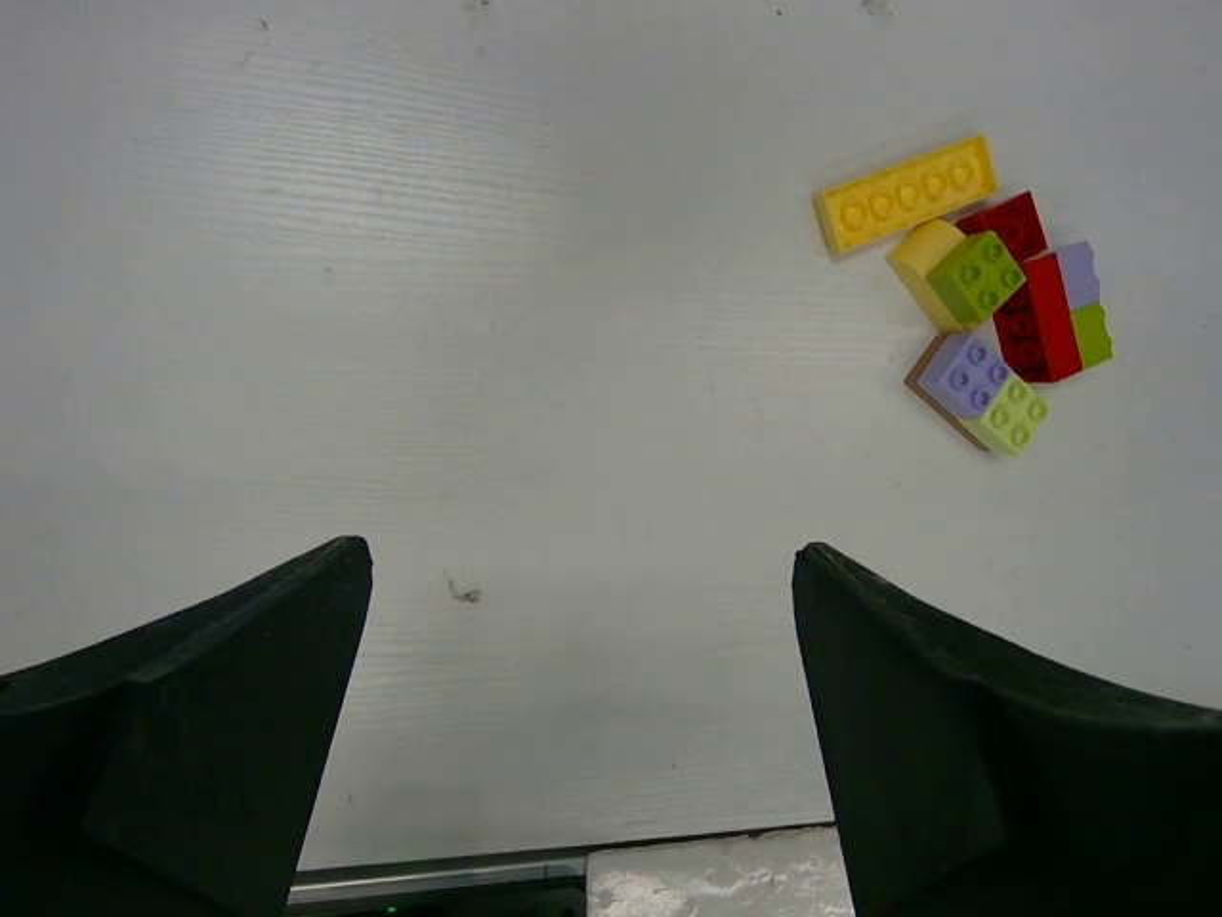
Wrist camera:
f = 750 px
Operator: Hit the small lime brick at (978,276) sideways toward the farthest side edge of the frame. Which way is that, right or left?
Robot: left
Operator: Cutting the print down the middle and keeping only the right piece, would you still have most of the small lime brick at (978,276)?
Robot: yes
